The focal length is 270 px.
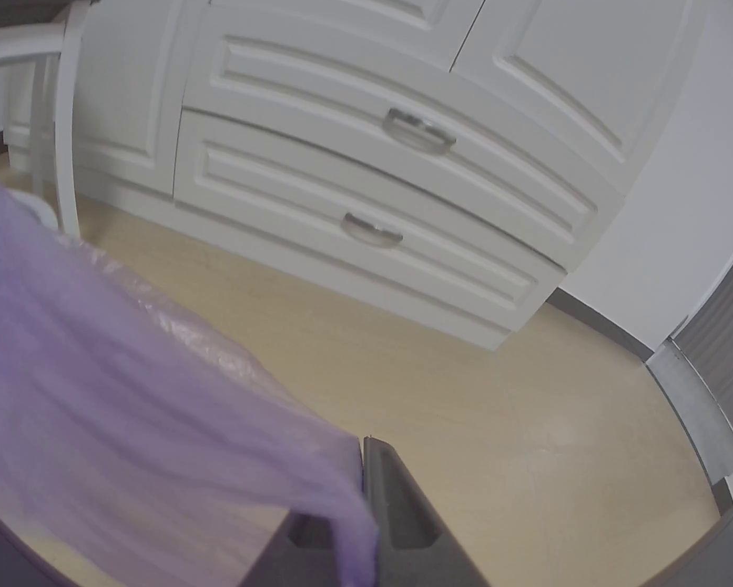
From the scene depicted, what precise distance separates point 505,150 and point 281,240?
1.400ft

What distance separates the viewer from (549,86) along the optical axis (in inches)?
12.40

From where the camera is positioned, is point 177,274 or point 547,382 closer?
point 177,274

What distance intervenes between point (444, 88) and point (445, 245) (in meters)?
0.261

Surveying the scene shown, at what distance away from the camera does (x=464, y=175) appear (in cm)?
40.6

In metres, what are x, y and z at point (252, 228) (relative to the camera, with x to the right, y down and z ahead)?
(-0.222, -0.128, 0.501)

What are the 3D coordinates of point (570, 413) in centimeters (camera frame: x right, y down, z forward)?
(53.1, 30.5, 57.3)

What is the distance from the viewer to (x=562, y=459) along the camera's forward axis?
1.446 ft

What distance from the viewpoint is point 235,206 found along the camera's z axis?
18.44 inches

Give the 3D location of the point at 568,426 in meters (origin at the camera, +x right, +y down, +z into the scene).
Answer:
(0.493, 0.316, 0.531)

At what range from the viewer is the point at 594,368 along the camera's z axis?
854 mm

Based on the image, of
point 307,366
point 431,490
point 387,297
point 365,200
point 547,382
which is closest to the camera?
point 431,490

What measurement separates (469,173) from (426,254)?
161mm

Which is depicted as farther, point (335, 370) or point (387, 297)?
point (387, 297)

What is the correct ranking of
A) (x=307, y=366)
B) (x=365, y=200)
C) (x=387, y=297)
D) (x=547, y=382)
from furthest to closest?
1. (x=547, y=382)
2. (x=387, y=297)
3. (x=365, y=200)
4. (x=307, y=366)

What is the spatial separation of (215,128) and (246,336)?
1.175ft

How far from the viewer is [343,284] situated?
0.560 m

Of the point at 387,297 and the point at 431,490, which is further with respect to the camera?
the point at 387,297

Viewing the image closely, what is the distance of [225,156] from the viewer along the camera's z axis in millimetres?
417

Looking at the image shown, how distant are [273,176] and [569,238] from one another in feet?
1.809

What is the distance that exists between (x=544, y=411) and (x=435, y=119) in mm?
639

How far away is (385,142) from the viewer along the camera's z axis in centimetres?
39.0

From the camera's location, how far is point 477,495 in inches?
12.90
